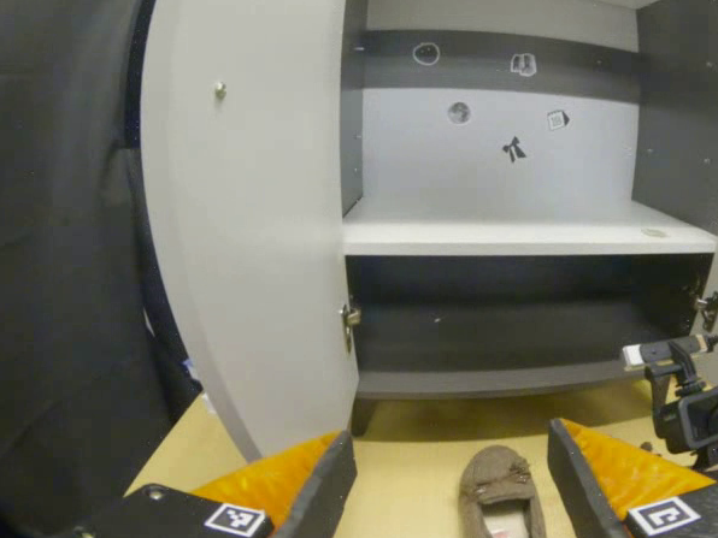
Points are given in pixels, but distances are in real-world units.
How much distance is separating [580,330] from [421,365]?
23.9 centimetres

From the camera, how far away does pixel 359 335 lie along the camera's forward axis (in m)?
0.537

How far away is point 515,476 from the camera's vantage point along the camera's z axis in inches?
13.00

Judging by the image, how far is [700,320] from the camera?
1.079 ft

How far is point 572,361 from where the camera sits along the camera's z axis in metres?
0.417

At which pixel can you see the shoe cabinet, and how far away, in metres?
(517,164), 0.508 metres

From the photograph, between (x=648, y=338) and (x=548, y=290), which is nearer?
(x=648, y=338)

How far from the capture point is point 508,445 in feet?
1.418

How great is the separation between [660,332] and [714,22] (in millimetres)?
501

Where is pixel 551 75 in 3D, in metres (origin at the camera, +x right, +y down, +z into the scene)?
(0.272, -0.328, 0.449)

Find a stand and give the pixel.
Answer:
(701, 411)

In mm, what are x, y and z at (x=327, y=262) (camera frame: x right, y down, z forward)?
(-27, -5, 324)

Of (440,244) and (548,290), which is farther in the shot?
(548,290)

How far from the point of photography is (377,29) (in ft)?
1.551

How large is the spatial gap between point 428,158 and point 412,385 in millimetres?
356

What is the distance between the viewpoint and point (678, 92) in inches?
12.76

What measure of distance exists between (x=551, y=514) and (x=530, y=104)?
2.038 feet

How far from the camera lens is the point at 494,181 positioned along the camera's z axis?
20.59 inches
